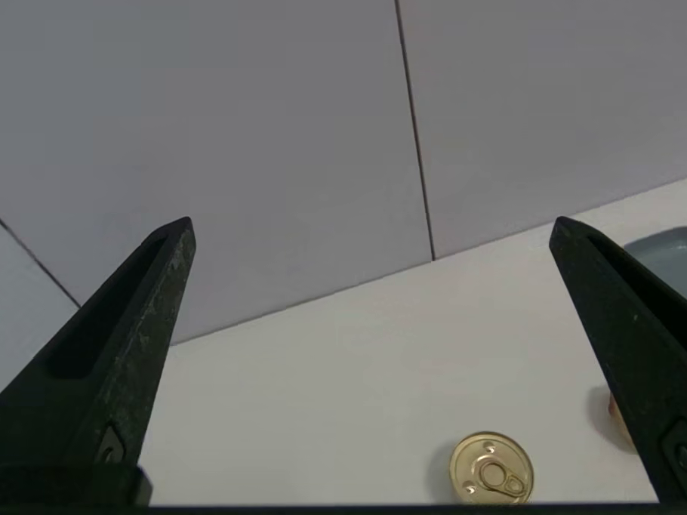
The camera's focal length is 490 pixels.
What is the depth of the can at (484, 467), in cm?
37.9
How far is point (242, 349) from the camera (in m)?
0.598
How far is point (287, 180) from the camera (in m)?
0.490
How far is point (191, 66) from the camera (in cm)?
40.0
